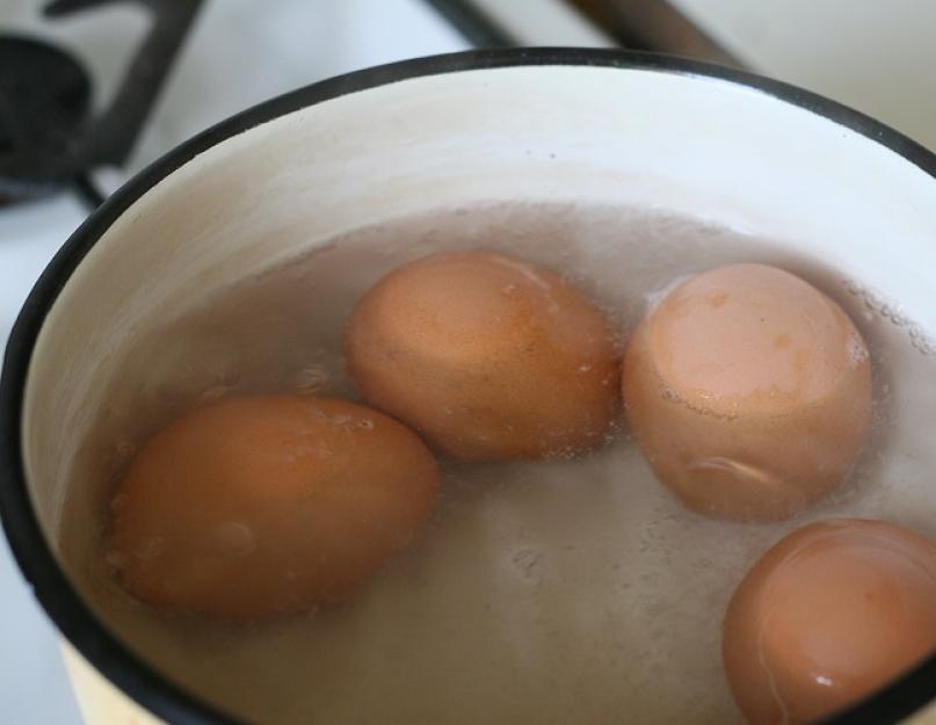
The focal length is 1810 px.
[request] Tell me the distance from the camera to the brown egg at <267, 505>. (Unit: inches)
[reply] 11.9 inches
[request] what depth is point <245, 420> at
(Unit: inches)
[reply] 12.3 inches
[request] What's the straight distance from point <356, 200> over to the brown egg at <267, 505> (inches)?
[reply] 2.7 inches
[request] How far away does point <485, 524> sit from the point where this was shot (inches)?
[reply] 12.3 inches
